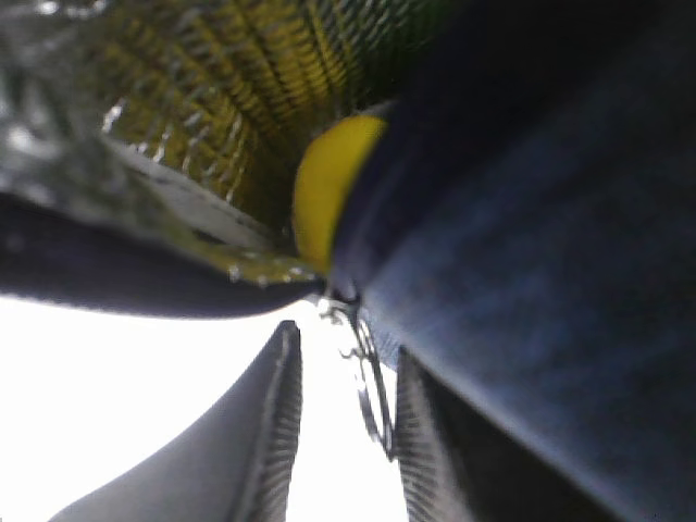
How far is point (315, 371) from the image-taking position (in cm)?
18.3

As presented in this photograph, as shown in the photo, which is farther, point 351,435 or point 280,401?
point 351,435

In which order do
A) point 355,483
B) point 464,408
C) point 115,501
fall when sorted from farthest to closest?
point 355,483 > point 464,408 > point 115,501

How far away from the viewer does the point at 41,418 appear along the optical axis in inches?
7.74

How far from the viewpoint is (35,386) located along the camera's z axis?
0.668 ft

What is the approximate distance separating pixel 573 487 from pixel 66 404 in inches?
7.47

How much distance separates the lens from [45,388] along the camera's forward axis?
202 mm

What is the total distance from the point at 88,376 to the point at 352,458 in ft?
0.345

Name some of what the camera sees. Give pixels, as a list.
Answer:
- lemon (325, 196)

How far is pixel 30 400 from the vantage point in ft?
0.659

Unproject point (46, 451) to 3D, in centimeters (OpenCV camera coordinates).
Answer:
(-10.7, 7.4, 19.0)

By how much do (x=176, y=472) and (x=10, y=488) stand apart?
0.544 feet

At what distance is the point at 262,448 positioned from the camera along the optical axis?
0.240 feet

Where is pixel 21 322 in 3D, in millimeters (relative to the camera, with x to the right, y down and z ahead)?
(-134, 33, 219)

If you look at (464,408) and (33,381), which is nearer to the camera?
(464,408)

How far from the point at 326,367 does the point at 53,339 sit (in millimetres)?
113

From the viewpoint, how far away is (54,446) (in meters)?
0.190

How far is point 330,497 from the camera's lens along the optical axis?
0.163 metres
